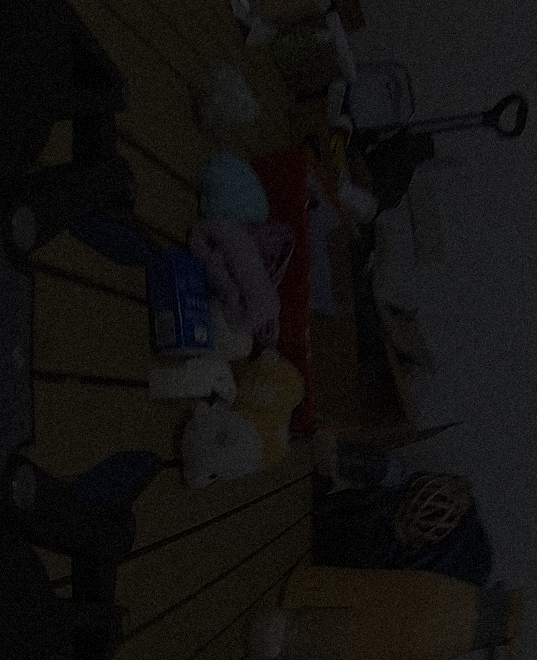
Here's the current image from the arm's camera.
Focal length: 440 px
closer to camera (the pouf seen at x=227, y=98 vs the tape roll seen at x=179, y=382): tape roll
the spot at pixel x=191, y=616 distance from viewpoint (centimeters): 31.0
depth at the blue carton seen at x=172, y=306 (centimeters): 30.6
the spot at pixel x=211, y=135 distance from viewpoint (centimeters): 43.1
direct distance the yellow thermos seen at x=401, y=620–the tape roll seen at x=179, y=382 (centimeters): 39.0
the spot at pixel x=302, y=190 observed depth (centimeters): 47.6
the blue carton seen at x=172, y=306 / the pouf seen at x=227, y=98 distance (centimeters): 21.9
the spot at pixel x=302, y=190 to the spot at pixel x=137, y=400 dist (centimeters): 30.3
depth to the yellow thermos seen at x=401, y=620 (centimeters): 41.9
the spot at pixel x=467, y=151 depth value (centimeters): 118.7
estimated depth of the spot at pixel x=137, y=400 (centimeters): 29.1
